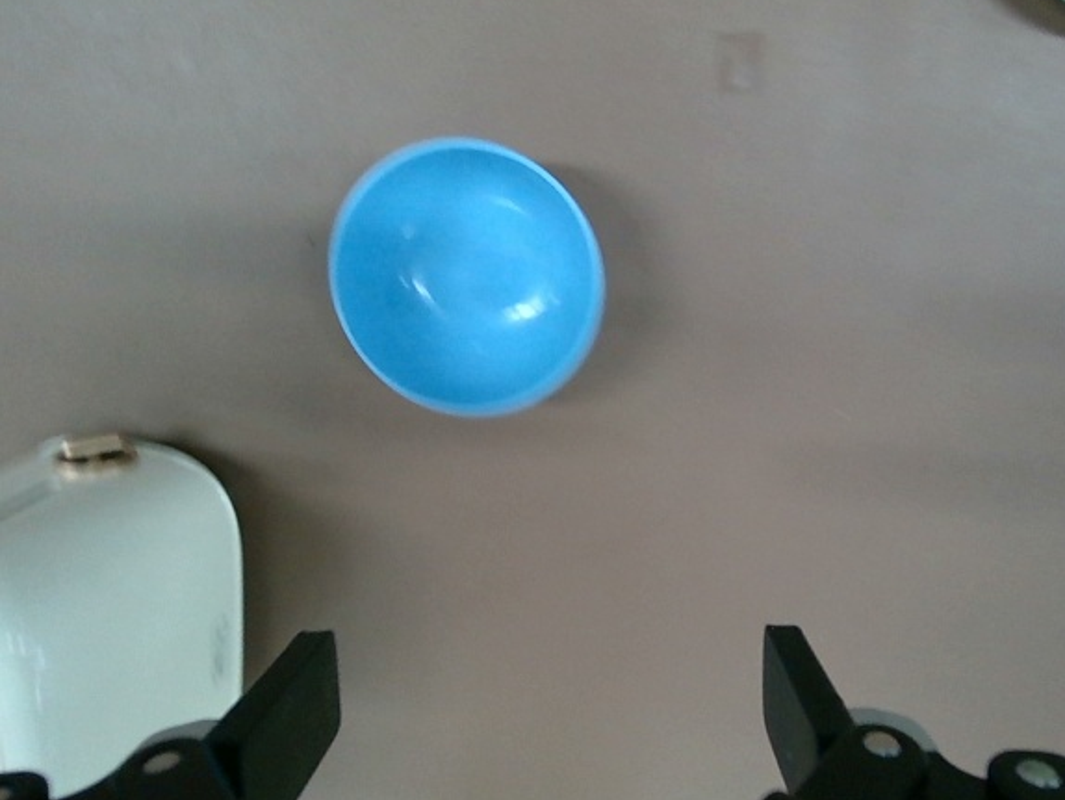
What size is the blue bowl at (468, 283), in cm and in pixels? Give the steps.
True size ≈ 13.5 cm
Edge pixels: (364, 175), (566, 377)
Size in the image = sqrt((566 - 364)^2 + (377 - 175)^2) = 286 px
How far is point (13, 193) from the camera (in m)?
0.408
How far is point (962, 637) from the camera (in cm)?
44.6
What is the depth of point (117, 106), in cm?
39.2
